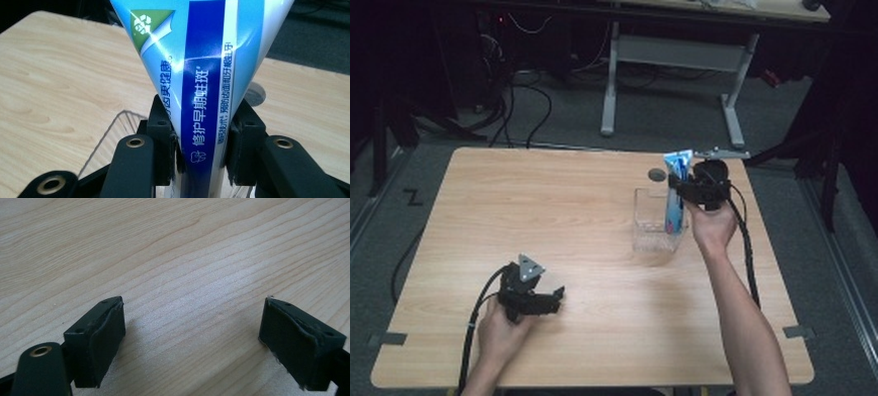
Where along the depth axis is the spot at (157,9), counting from the camera? Answer in millimetres. Approximately 74 mm.
Looking at this photo, what's the depth of the spot at (200,11)? Answer in millimetres. Approximately 71 mm.
Determine whether the spot at (182,174) is located at a distance greater than 160 mm from the camera. (yes/no) No.
Is the spot at (64,112) nearer the camera than the tube near (202,71), or is it the reverse? The tube near (202,71).
So how far away from us is the spot at (164,137) in this picture? Answer in millimetres. Approximately 79 mm.
For this image, determine the depth of the spot at (259,32). Answer in millimetres. Approximately 70 mm.
Estimate the real-world distance between the spot at (64,112) and the tube near (202,71). Answer in millimetres. Approximately 317 mm.
How much distance separates the camera from the spot at (139,90)? Answer in millimetres. Approximately 349 mm.
